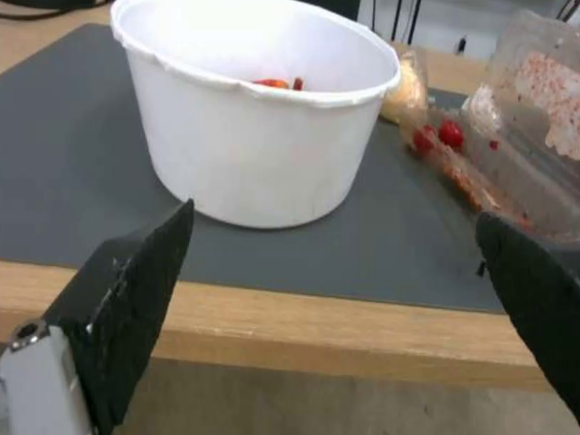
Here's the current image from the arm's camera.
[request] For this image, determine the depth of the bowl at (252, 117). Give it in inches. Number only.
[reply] 8.4
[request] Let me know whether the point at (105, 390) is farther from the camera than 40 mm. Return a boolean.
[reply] True
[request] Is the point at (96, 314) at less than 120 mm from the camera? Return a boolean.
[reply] True
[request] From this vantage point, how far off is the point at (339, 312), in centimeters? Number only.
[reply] 22.7
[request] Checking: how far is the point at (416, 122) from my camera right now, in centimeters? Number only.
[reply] 41.3
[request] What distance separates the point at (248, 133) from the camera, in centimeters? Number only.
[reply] 22.0
